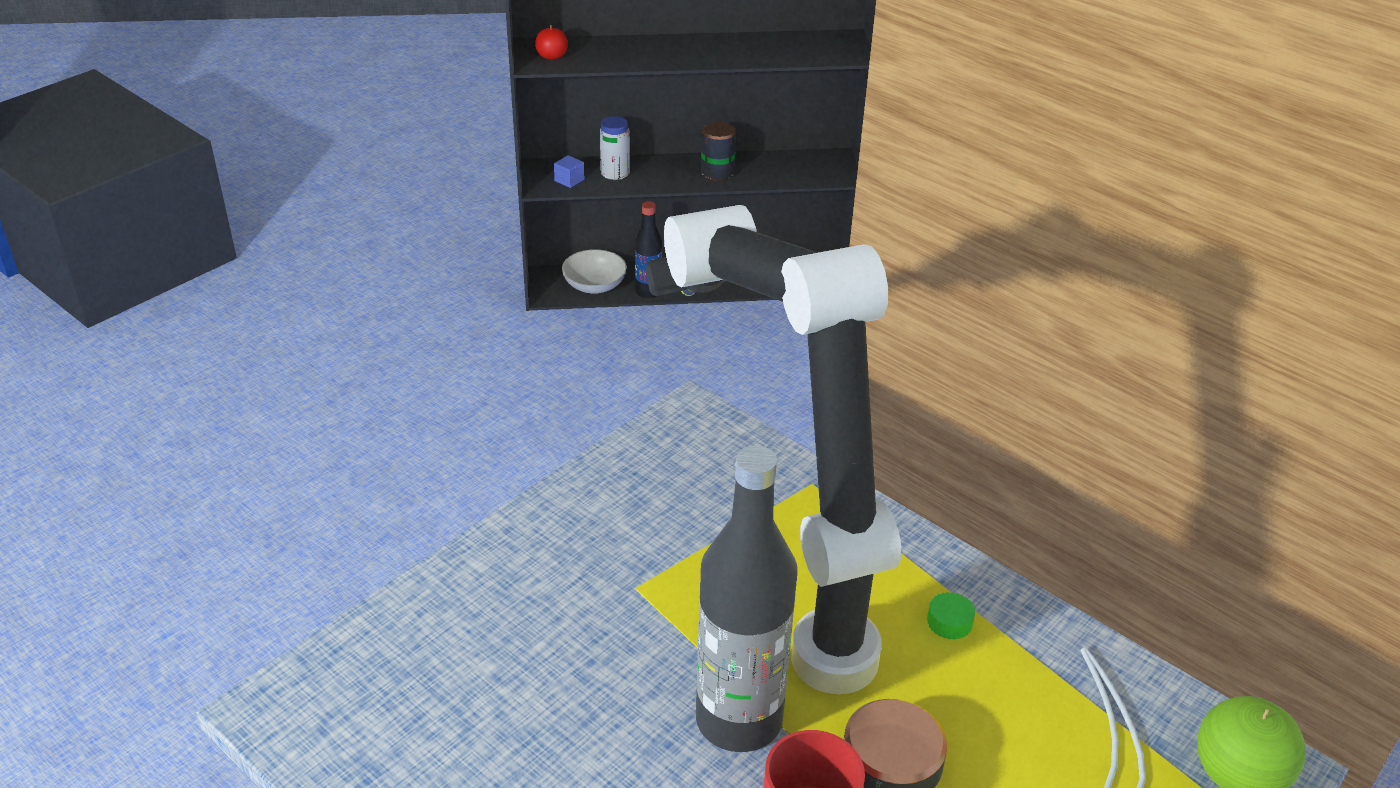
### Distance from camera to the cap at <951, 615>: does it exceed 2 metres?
no

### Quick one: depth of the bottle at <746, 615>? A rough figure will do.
1.1 metres

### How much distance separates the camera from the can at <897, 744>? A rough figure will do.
1.2 metres

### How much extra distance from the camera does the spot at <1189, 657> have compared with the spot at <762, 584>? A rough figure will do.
0.6 metres

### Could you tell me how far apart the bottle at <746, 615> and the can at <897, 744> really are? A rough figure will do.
0.2 metres

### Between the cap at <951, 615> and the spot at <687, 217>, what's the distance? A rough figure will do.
0.4 metres

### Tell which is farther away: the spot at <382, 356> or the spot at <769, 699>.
the spot at <382, 356>

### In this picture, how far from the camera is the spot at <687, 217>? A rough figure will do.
1.2 metres

